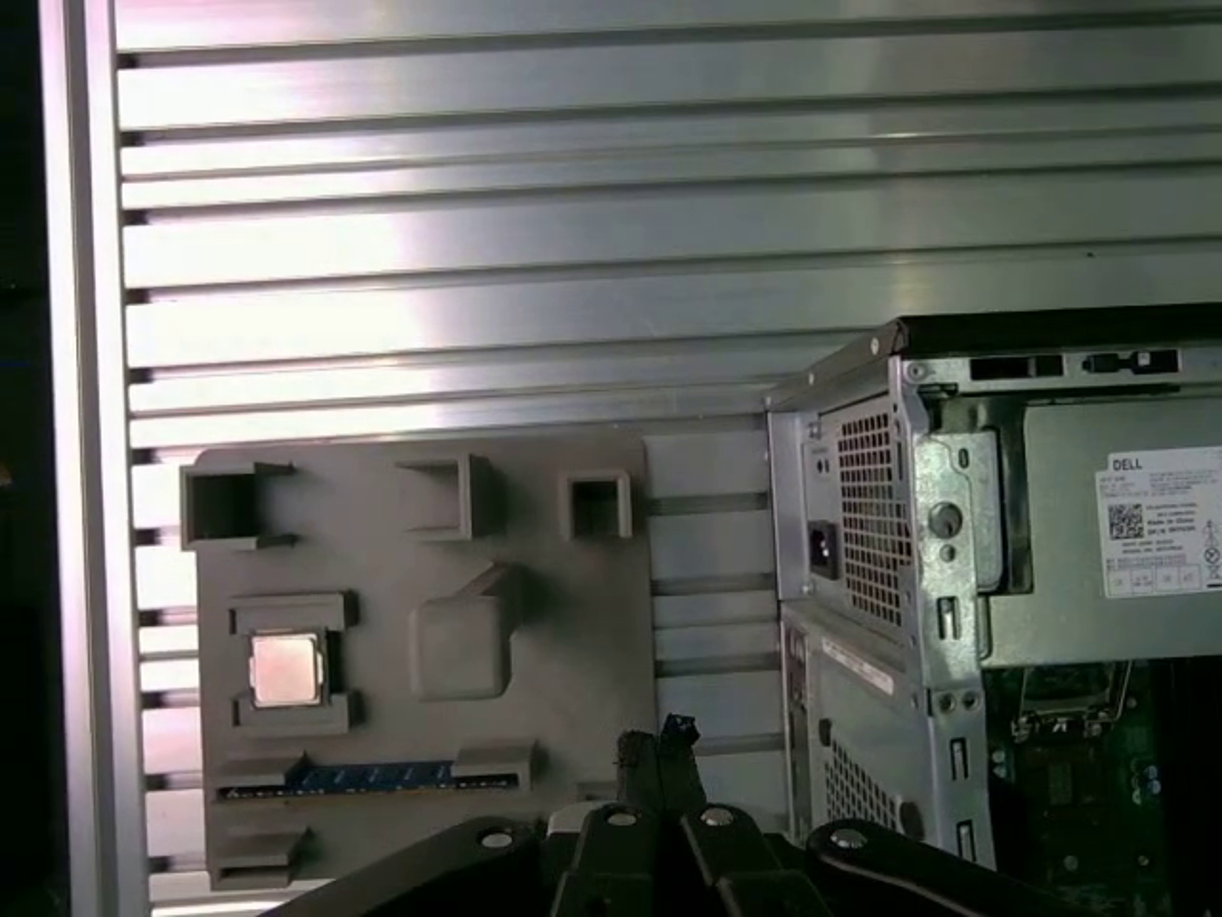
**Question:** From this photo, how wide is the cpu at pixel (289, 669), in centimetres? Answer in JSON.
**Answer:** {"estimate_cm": 3.5}

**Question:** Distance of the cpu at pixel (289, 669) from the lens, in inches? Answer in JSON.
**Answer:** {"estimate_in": 13.8}

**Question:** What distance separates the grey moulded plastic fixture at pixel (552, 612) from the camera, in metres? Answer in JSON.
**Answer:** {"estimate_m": 0.368}

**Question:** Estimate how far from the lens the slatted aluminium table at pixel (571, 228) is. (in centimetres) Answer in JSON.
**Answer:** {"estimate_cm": 38.0}

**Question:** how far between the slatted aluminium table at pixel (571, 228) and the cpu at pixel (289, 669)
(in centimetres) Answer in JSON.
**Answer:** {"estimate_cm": 25.3}

